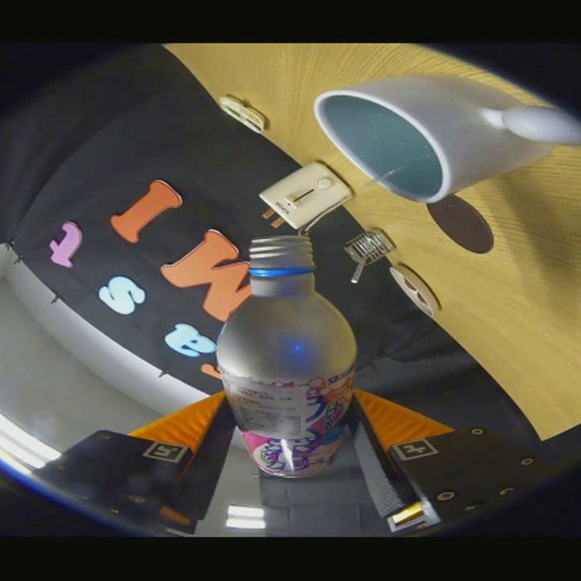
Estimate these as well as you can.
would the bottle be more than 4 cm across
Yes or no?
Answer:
Yes
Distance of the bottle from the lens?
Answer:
Around 9.4 cm
